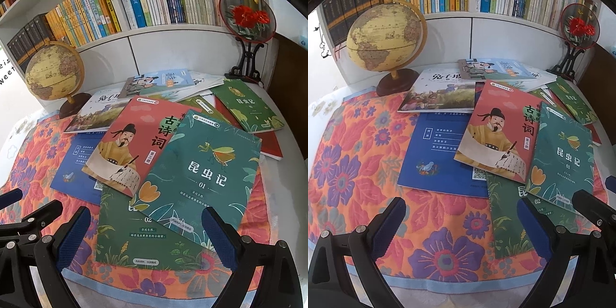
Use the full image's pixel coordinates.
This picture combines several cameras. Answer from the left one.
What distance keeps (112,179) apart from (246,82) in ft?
1.758

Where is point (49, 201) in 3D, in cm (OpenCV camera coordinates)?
(-23.6, 10.2, 25.4)

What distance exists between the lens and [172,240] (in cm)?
18.8

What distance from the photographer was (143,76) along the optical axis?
466mm

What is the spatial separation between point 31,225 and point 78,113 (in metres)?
0.400

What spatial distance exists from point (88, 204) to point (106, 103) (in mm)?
292

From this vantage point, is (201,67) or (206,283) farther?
(201,67)

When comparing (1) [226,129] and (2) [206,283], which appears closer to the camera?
(2) [206,283]

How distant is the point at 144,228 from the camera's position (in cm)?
20.4

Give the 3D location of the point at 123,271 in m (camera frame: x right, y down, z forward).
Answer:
(-0.045, 0.181, 0.170)

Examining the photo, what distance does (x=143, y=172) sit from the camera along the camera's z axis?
0.244 meters

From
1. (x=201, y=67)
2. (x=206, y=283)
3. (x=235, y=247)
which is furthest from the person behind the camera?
(x=201, y=67)

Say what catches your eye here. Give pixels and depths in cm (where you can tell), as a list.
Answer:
- black stand (248, 55)
- globe (55, 73): 27.8 cm
- blue book (74, 165): 29.1 cm
- white bookshelf (174, 45): 38.1 cm
- red poetry book (128, 147): 27.4 cm

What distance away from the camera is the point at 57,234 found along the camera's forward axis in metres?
0.065

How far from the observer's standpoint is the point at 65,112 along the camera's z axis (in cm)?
42.4

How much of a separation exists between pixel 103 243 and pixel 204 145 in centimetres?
24.2

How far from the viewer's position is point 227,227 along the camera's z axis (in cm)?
7.9

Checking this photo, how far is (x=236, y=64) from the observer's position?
1.308 feet
